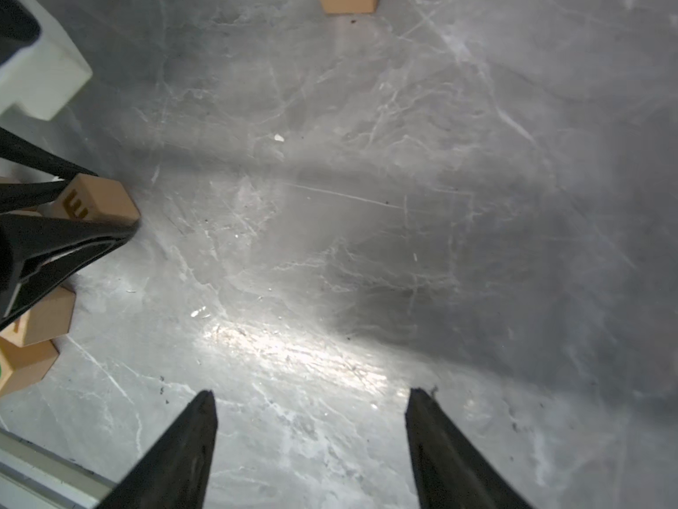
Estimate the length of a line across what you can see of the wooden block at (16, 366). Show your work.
Actual size ≈ 3.8 cm
Opposite edges: (5, 339), (26, 387)
Size in pixels = √((26 − 5)² + (387 − 339)²) = 52 px
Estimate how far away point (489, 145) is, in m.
0.15
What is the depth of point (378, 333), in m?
0.16
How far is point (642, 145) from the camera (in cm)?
13.0
